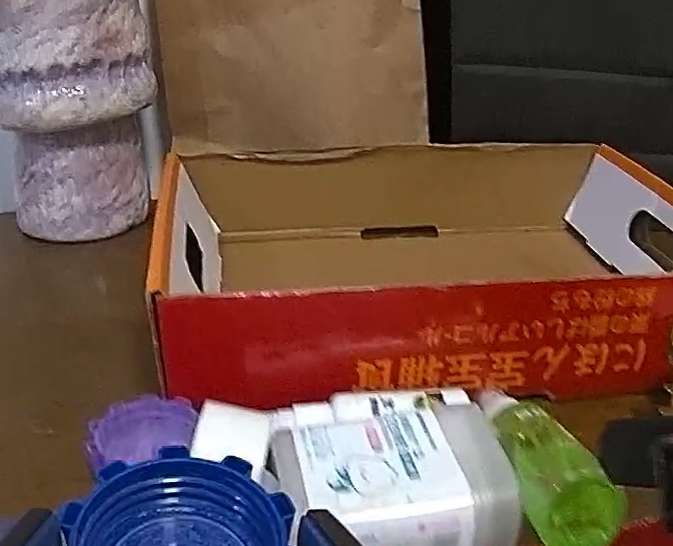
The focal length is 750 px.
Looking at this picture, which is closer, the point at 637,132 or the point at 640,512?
the point at 640,512

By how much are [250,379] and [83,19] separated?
0.984 ft

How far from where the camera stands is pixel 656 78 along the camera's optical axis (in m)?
0.559

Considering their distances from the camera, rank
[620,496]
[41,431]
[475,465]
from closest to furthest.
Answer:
1. [620,496]
2. [475,465]
3. [41,431]

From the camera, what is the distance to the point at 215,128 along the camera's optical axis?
59.2cm

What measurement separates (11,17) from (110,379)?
10.79 inches

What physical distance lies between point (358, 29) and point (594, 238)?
0.237 metres

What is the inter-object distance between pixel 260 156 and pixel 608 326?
0.916ft

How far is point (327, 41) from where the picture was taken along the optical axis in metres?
0.559

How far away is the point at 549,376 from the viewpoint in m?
0.365

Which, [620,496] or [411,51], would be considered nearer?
[620,496]

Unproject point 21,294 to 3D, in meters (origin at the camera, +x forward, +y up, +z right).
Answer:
(0.474, -0.013, -0.212)

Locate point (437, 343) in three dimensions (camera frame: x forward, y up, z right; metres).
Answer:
(0.344, -0.032, 0.047)

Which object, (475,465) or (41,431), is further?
(41,431)

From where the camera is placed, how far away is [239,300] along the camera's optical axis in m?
0.320

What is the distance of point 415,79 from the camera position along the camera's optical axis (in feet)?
1.886

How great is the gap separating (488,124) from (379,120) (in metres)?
0.085

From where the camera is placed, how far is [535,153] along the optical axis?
0.559 meters

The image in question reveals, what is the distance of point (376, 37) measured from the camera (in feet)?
1.841

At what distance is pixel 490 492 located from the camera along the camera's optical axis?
0.821ft

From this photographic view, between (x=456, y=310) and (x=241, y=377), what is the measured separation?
0.337 ft

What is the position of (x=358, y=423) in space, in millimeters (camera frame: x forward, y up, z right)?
(285, -58, 9)

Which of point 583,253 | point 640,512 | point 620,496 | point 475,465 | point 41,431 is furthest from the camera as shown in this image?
point 583,253
